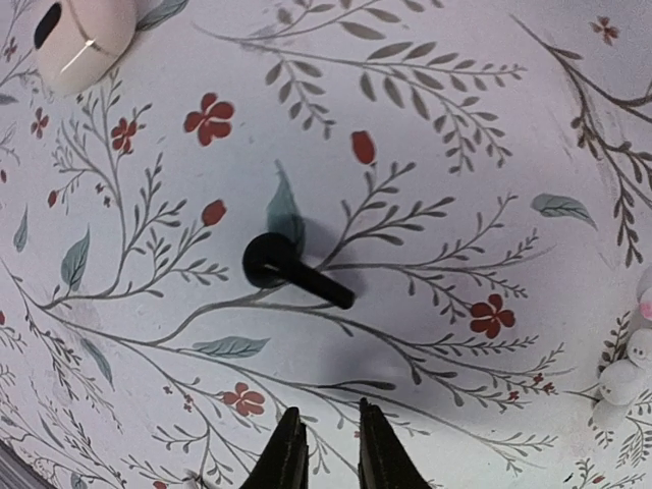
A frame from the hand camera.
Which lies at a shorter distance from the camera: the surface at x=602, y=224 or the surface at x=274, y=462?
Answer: That would be the surface at x=274, y=462.
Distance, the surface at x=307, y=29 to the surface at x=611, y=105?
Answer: Roughly 9.7 cm.
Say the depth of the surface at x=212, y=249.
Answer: Roughly 10.5 cm.
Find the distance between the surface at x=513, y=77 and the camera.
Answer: I'd estimate 8.2 cm.
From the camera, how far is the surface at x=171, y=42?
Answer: I'd say 9.6 cm.
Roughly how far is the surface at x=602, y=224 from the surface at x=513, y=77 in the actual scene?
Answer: The distance is about 5.2 cm.
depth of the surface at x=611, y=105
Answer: About 7.7 cm.
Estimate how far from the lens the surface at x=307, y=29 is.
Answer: The depth is 8.9 cm.
